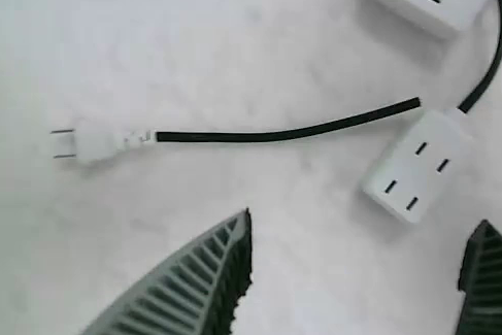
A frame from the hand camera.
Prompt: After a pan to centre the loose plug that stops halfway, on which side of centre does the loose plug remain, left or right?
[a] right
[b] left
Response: b

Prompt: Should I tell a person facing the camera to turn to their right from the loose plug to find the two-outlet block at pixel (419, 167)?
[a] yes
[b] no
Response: b

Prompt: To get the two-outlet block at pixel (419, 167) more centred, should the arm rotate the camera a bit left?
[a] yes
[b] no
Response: b

